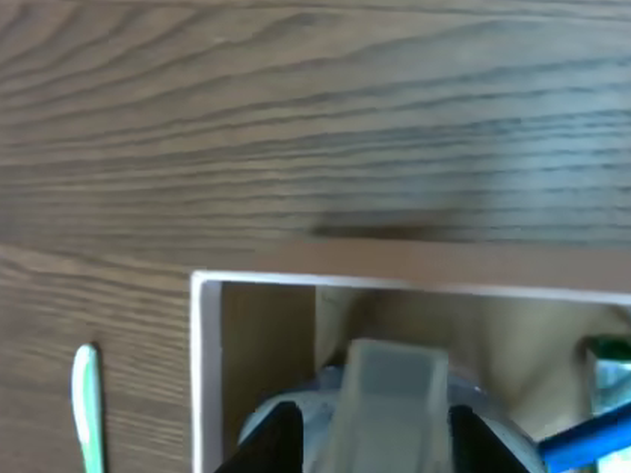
The left/right gap between the gripper fingers and the thin white stick at (85, 429) measures 6.0 in to the left.
The approach depth from the fingertips to the thin white stick at (85, 429) is about 4.6 in.
To face the thin white stick at (85, 429) head-on, the arm should shift in its camera frame down.
